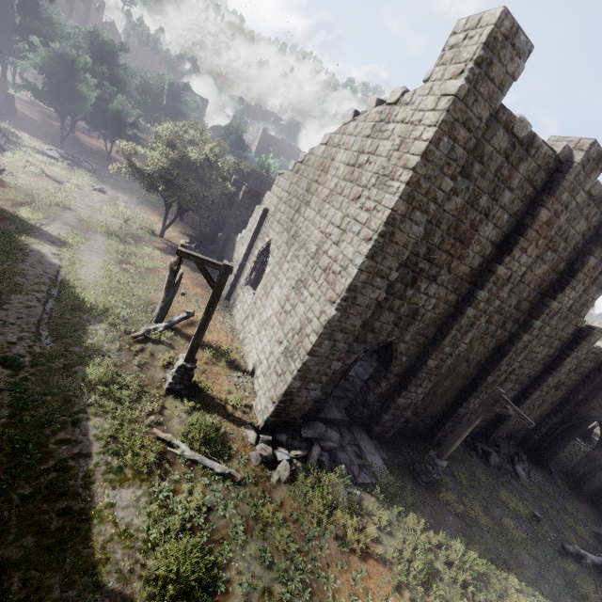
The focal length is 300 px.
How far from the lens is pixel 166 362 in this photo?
36.2ft

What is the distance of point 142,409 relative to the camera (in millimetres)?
8852

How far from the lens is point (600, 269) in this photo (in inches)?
467

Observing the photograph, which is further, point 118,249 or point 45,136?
point 45,136

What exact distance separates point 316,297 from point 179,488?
619cm

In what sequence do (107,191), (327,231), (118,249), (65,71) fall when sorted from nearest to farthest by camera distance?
1. (327,231)
2. (118,249)
3. (107,191)
4. (65,71)

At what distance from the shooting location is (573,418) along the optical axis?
18906 mm

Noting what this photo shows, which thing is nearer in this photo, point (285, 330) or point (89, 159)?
point (285, 330)

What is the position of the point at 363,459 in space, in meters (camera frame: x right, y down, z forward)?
(2.29, 5.81, 11.03)

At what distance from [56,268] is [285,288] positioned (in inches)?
398

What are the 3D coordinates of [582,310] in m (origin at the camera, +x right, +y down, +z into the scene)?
(13.05, 0.46, 13.95)

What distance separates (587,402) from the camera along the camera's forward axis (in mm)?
18500

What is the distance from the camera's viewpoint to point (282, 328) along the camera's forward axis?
11.4 metres

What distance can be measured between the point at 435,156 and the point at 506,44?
8.02ft

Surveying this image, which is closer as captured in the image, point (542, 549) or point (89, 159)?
point (542, 549)

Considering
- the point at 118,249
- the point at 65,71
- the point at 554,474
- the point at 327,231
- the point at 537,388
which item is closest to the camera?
the point at 327,231

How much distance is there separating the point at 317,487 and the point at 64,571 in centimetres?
565

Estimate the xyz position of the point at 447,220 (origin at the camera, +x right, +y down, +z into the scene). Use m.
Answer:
(4.23, -2.32, 8.70)

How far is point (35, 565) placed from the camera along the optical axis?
202 inches

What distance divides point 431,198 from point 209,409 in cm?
919

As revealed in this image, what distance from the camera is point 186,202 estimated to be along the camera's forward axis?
20.7 metres

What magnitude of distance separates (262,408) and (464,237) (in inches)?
338

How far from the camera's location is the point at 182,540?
255 inches
